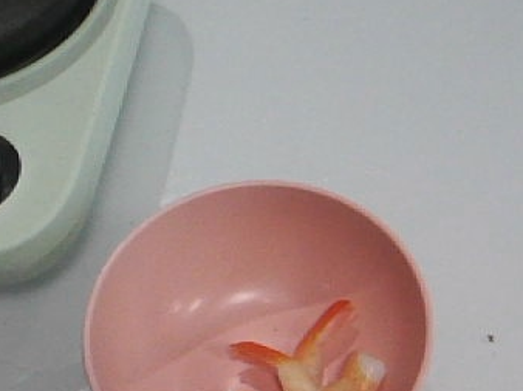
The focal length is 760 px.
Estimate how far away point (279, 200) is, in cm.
32.8
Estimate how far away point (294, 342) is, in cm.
34.4
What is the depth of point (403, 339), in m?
0.308
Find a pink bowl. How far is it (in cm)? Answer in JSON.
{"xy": [243, 261], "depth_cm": 34.5}
